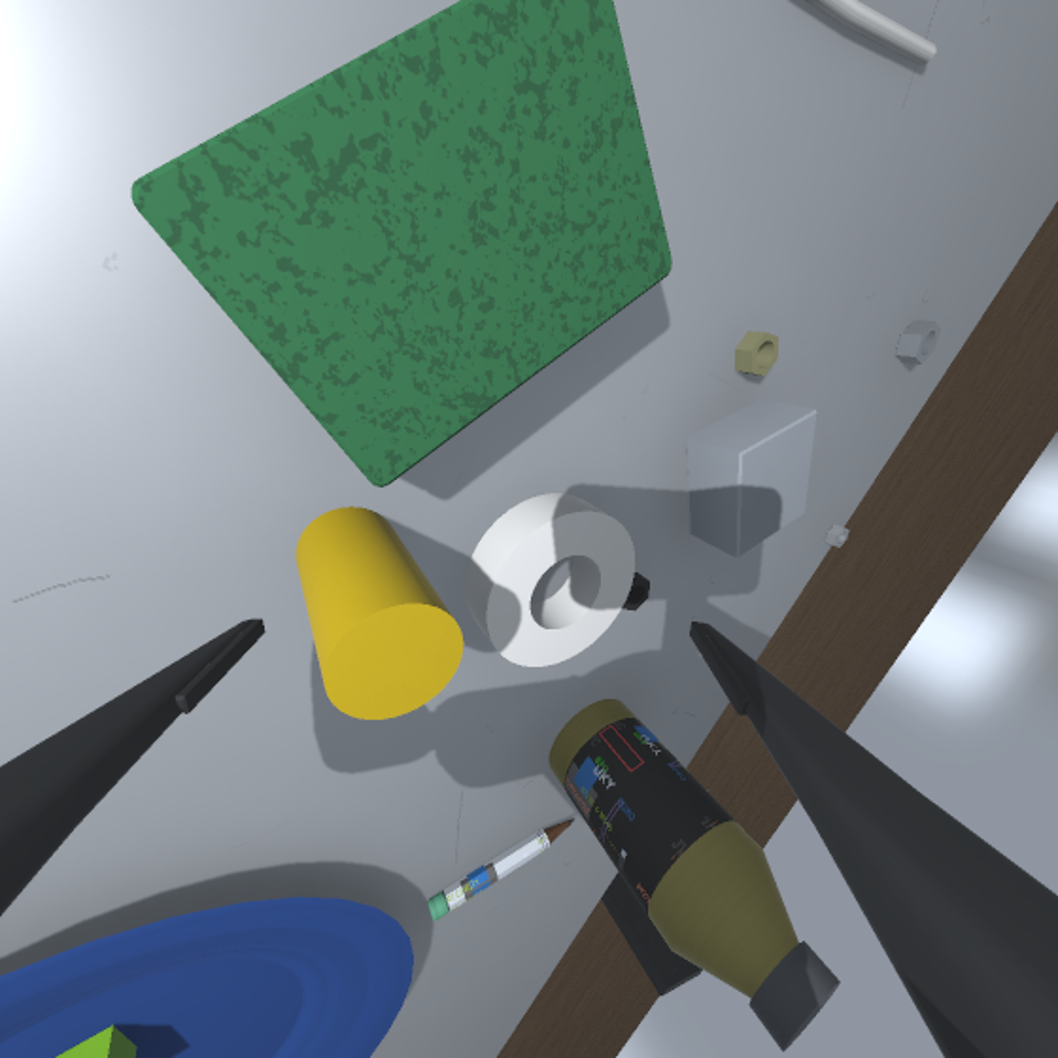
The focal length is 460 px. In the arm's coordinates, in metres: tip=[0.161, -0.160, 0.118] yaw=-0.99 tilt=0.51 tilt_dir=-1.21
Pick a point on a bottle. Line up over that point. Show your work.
Bottle: pixel (690, 866)
Going straight down, the gripper lands at: (420, 545)
Gap right in the image ~ 0.071 m
Gap up in the image ~ -0.120 m
Image right, in the arm's axes = (cos(yaw), sin(yaw)) = (cos(-0.99), sin(-0.99)) = (0.549, -0.836)
Image up, in the arm's axes = (-sin(yaw), cos(yaw)) = (0.836, 0.549)
Move = gap right * image right + gap up * image up = 0.071 * (0.549, -0.836) + (-0.120) * (0.836, 0.549) = (-0.061, -0.125) m
New position = tip + move = (0.161, -0.160) + (-0.061, -0.125) = (0.100, -0.285) m
Distance to move = sqrt((-0.061)**2 + (-0.125)**2) = 0.139 m
Lined up before the move (within 0.02 m)? 0.139 >= 0.02, so no
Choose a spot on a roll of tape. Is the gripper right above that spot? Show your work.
Roll of tape: pixel (522, 562)
Going straight down, the gripper lands at: (420, 545)
Gap right in the image ~ 0.030 m
Gap up in the image ~ -0.004 m
Image right, in the arm's axes = (cos(yaw), sin(yaw)) = (cos(-0.99), sin(-0.99)) = (0.549, -0.836)
Image up, in the arm's axes = (-sin(yaw), cos(yaw)) = (0.836, 0.549)
Move = gap right * image right + gap up * image up = 0.030 * (0.549, -0.836) + (-0.004) * (0.836, 0.549) = (0.013, -0.027) m
New position = tip + move = (0.161, -0.160) + (0.013, -0.027) = (0.174, -0.187) m
Distance to move = sqrt(0.013**2 + (-0.027)**2) = 0.030 m
Lined up (within 0.02 m)? 0.030 >= 0.02, so no
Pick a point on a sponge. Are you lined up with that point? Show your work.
Sponge: pixel (427, 220)
Going straight down, the gripper lands at: (420, 545)
Gap right in the image ~ 0.000 m
Gap up in the image ~ 0.090 m
Image right, in the arm's axes = (cos(yaw), sin(yaw)) = (cos(-0.99), sin(-0.99)) = (0.549, -0.836)
Image up, in the arm's axes = (-sin(yaw), cos(yaw)) = (0.836, 0.549)
Move = gap right * image right + gap up * image up = 0.000 * (0.549, -0.836) + 0.090 * (0.836, 0.549) = (0.075, 0.049) m
New position = tip + move = (0.161, -0.160) + (0.075, 0.049) = (0.236, -0.111) m
Distance to move = sqrt(0.075**2 + 0.049**2) = 0.090 m
Lined up (within 0.02 m)? 0.090 >= 0.02, so no
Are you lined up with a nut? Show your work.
Nut: pixel (637, 592)
Going straight down, the gripper lands at: (420, 545)
Gap right in the image ~ 0.100 m
Gap up in the image ~ -0.048 m
Image right, in the arm's axes = (cos(yaw), sin(yaw)) = (cos(-0.99), sin(-0.99)) = (0.549, -0.836)
Image up, in the arm's axes = (-sin(yaw), cos(yaw)) = (0.836, 0.549)
Move = gap right * image right + gap up * image up = 0.100 * (0.549, -0.836) + (-0.048) * (0.836, 0.549) = (0.015, -0.110) m
New position = tip + move = (0.161, -0.160) + (0.015, -0.110) = (0.176, -0.270) m
Distance to move = sqrt(0.015**2 + (-0.110)**2) = 0.111 m
Lined up (within 0.02 m)? 0.111 >= 0.02, so no
